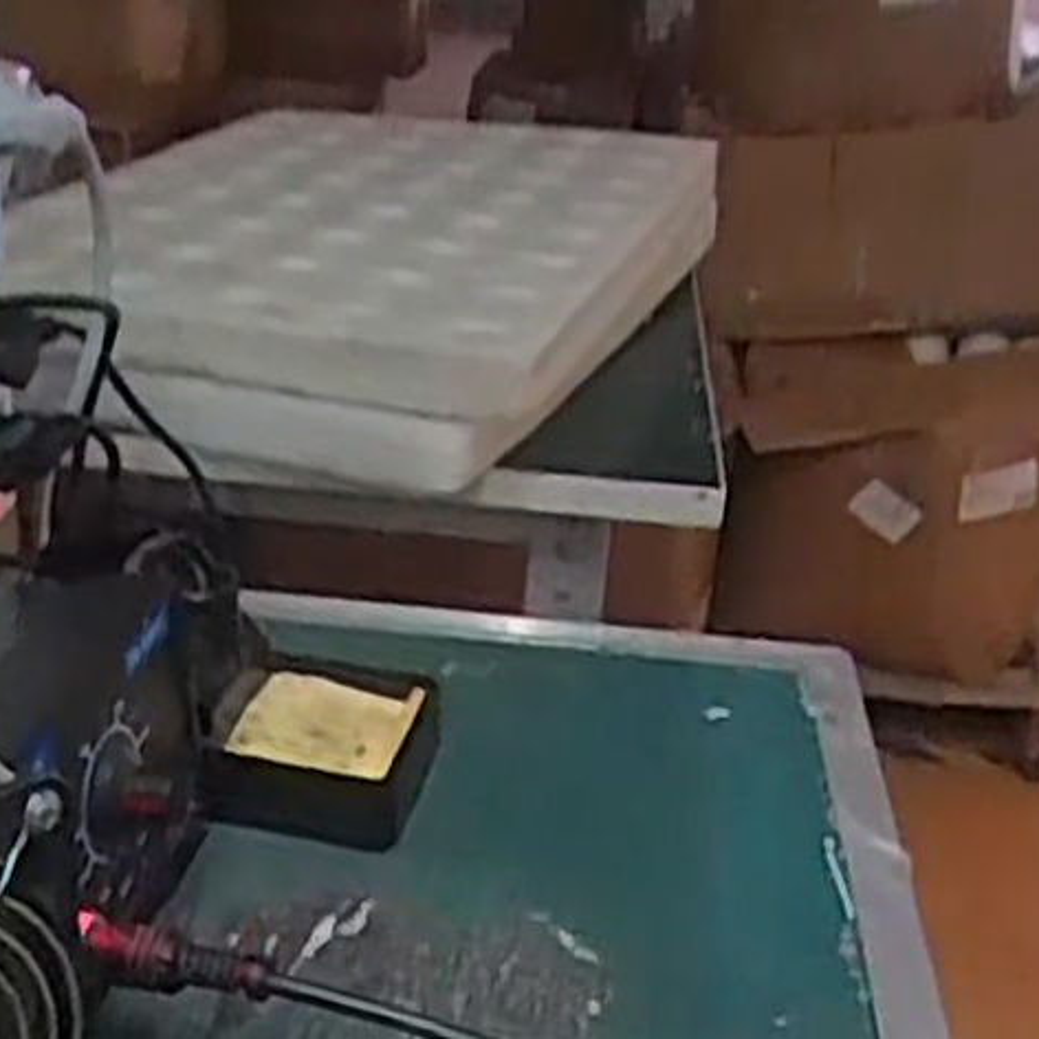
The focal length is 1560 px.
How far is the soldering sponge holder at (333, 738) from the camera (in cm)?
52.2
